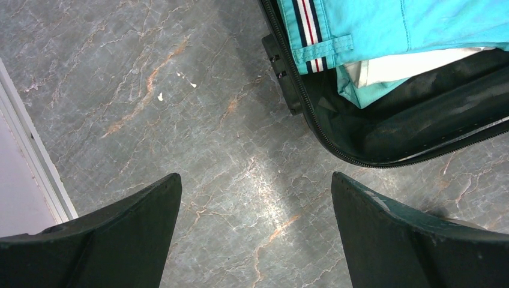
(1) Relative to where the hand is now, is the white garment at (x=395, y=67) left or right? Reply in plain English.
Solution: With respect to the fingers, the white garment at (x=395, y=67) is located on the right.
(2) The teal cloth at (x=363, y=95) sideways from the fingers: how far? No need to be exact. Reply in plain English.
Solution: The sideways correction needed to align the end effector with the teal cloth at (x=363, y=95) is 12 cm right.
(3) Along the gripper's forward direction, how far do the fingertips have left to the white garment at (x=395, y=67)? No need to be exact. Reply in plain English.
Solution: Moving straight along its axis, the tool tip reaches the level of the white garment at (x=395, y=67) after 14 cm.
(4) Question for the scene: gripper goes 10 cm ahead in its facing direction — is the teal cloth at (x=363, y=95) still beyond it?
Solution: yes
